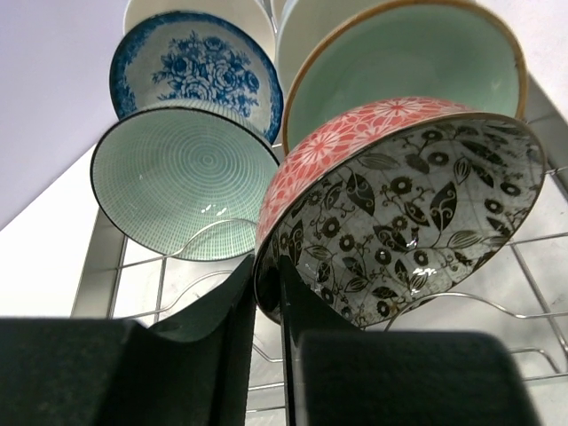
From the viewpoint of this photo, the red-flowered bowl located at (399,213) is 18 centimetres away.
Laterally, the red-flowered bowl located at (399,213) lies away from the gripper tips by 7 centimetres right.
